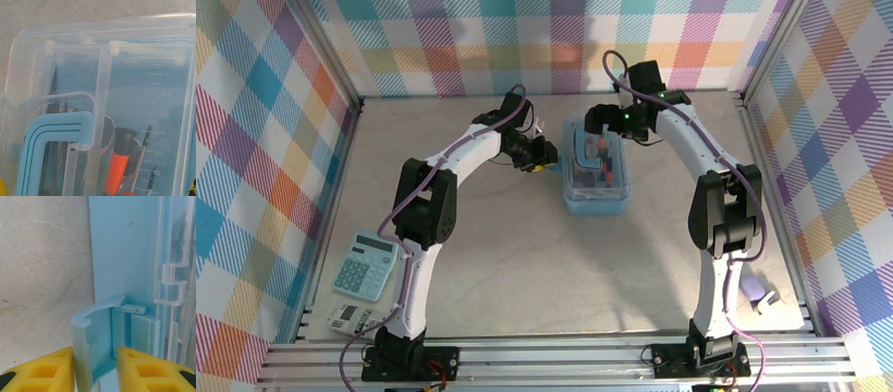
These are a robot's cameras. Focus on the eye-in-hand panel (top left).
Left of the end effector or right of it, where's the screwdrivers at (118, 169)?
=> Right
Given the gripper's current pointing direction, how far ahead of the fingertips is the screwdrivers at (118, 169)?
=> 3.7 centimeters
